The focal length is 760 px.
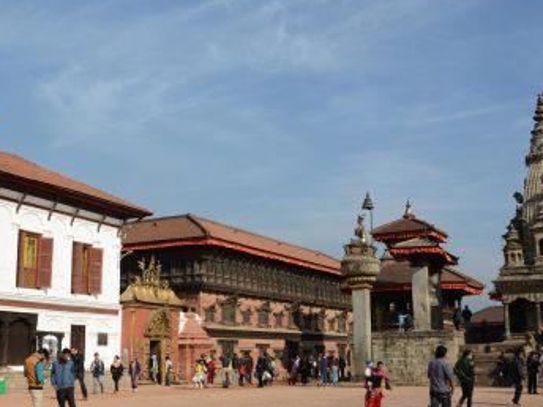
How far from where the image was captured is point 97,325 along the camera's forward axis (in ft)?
108

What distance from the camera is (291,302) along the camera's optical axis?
53.8 metres

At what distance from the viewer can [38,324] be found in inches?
1172

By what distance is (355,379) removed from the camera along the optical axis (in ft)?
109

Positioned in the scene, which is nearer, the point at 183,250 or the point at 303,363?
the point at 303,363

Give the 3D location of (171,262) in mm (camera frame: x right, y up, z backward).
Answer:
(-6018, -3557, -45201)

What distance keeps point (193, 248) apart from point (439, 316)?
50.3 ft

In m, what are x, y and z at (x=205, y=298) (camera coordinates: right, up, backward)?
(-3.79, -5.53, -43.68)

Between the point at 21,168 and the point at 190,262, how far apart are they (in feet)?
50.8

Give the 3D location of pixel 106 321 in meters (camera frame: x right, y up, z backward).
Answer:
(-7.39, -5.28, -33.49)

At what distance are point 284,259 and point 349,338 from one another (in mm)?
6951

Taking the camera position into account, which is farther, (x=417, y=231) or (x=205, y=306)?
(x=417, y=231)

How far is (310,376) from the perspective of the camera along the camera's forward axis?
42.7 metres

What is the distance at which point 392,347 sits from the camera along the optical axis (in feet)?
107

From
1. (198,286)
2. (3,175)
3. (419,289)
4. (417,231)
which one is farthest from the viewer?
(417,231)

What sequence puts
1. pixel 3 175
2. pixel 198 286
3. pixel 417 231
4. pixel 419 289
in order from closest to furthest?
pixel 3 175
pixel 419 289
pixel 198 286
pixel 417 231

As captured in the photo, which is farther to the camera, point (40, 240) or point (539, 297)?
point (539, 297)

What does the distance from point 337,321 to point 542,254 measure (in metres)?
16.6

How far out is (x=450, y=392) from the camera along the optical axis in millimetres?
13646

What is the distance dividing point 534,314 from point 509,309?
5.77ft

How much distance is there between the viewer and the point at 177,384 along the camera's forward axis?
35115mm

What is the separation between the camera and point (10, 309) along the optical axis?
92.9ft

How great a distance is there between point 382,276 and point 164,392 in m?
31.4
